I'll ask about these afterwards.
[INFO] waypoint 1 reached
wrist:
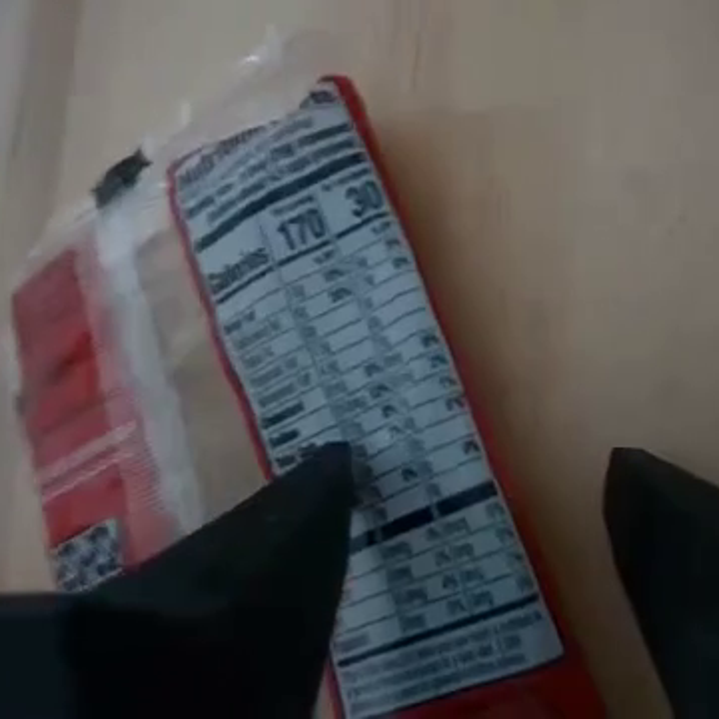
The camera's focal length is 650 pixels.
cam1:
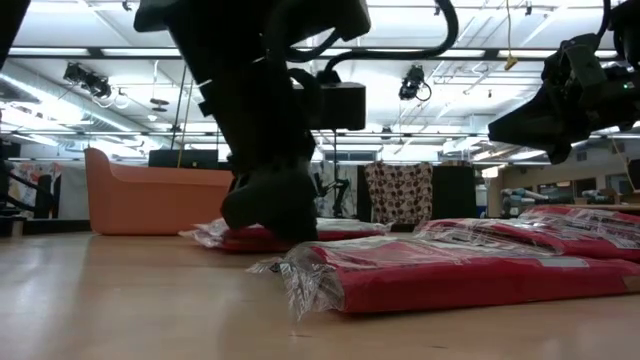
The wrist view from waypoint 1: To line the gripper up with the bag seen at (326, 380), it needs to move 0.03 metres left.
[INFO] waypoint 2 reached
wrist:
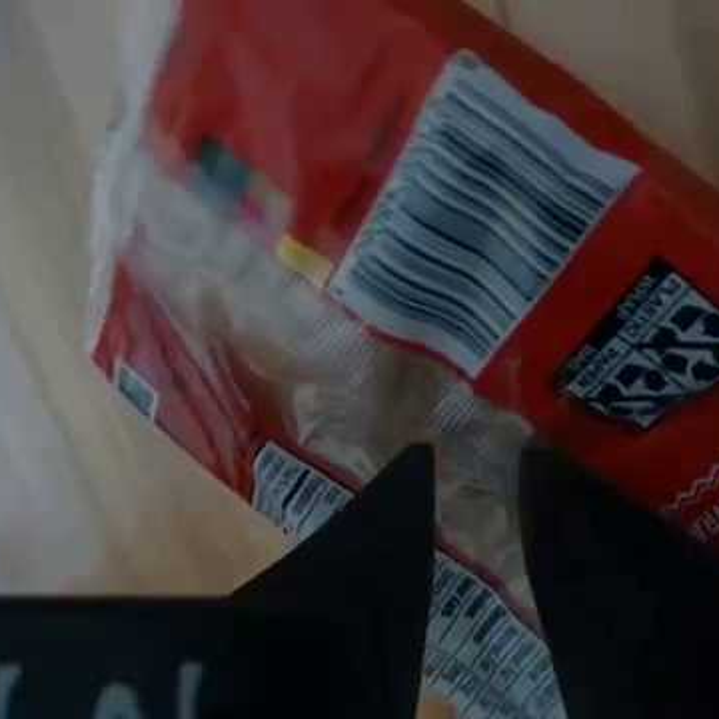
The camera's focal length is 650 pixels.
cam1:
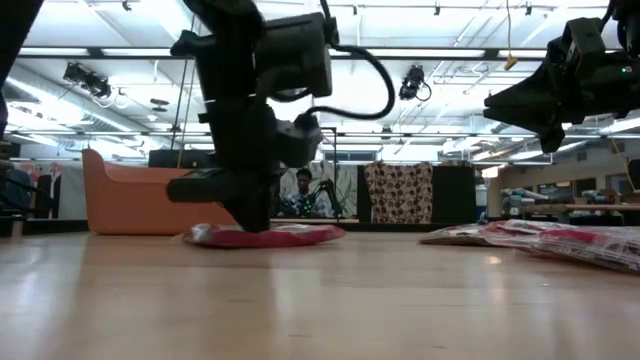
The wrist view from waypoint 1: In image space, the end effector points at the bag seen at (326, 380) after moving up.
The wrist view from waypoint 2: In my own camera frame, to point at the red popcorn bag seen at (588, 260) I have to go up.
